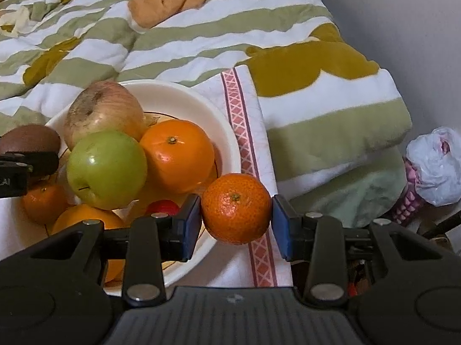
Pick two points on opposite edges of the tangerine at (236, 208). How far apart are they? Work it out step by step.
Actual span: about 3.1 cm
Edges: (236, 173), (236, 245)
Span in pixels = 245 - 173 = 72 px
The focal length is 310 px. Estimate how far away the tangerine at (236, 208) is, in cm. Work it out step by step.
Depth = focal length * actual span / span in pixels = 310 * 3.1 / 72 = 13.3 cm
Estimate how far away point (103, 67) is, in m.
0.618
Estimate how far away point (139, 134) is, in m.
0.240
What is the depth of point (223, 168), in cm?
23.3
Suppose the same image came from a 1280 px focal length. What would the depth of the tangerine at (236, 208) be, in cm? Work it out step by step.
Depth = focal length * actual span / span in pixels = 1280 * 3.1 / 72 = 55.1 cm
